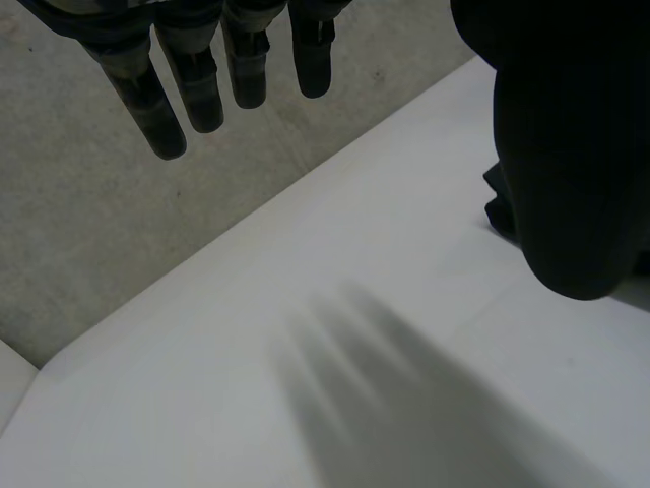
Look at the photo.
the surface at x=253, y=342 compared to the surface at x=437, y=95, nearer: the surface at x=253, y=342
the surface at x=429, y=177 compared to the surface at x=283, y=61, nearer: the surface at x=429, y=177
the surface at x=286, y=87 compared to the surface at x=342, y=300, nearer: the surface at x=342, y=300
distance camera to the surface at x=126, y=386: 41 cm
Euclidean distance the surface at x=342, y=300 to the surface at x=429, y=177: 18 cm
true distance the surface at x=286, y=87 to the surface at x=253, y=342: 50 cm
